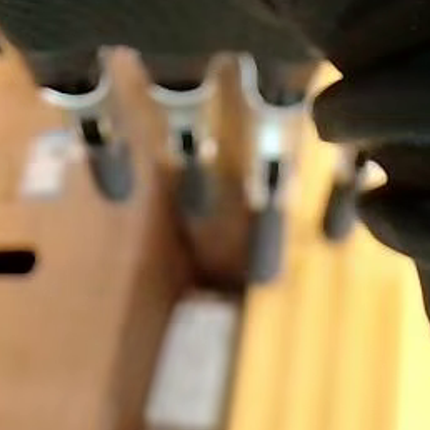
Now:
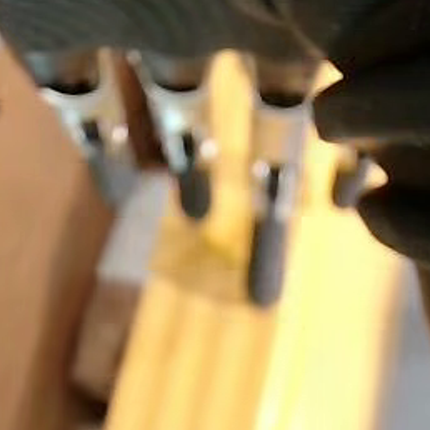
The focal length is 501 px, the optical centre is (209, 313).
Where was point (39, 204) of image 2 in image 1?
[84, 358]
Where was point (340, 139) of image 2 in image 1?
on the gripper
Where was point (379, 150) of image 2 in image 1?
on the gripper
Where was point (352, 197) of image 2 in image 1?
on the gripper
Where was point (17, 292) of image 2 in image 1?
out of view
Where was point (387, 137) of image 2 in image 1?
on the gripper
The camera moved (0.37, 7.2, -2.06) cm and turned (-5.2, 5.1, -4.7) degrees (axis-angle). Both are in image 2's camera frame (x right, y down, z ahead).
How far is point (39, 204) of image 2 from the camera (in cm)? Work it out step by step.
In image 1: (84, 358)
Lens distortion: small
Without the rotation = (84, 358) rotated by (5.2, -5.1, 4.7) degrees = (34, 301)
Parallax in y = 301 - 204 = 97 px
Pixels from centre = 301 - 313 = -12 px
Depth = (focal length * move down - pixels from centre * move ahead) / parallax = (501 * 7.2 - (-12) * (-2.06)) / 97 = (3607.2 - 24.72) / 97 = 3582.48 / 97 = 36.9 cm
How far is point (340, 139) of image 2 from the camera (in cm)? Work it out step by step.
In image 1: it moves with the camera, so can't triangulate
Depth ≈ 7.4 cm
